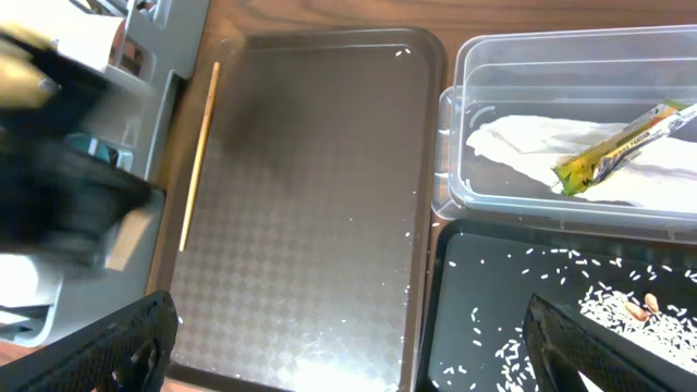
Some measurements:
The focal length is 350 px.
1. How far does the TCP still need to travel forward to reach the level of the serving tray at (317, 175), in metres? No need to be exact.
I'd say 0.29 metres.
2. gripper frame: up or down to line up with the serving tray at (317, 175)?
For pointing at the serving tray at (317, 175), the required vertical shift in the gripper's frame is down.
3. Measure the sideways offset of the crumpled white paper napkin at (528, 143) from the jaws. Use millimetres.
Roughly 166 millimetres right for the crumpled white paper napkin at (528, 143).
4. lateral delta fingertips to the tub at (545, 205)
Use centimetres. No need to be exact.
Should be 15 centimetres right.
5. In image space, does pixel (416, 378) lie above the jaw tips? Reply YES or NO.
NO.
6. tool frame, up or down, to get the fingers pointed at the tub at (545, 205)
In gripper coordinates, the vertical direction toward the tub at (545, 205) is down.
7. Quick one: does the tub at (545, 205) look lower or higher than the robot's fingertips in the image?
In the image, the tub at (545, 205) appears higher than the robot's fingertips.
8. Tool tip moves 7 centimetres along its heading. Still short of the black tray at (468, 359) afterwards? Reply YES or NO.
YES
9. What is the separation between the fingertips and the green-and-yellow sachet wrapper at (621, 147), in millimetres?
Around 295 millimetres, I'd say.
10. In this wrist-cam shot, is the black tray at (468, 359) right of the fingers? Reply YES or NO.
YES
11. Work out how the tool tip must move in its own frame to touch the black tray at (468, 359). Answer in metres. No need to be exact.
In the end effector's own frame, reaching the black tray at (468, 359) takes a move of 0.11 metres right, 0.20 metres down and 0.16 metres forward.
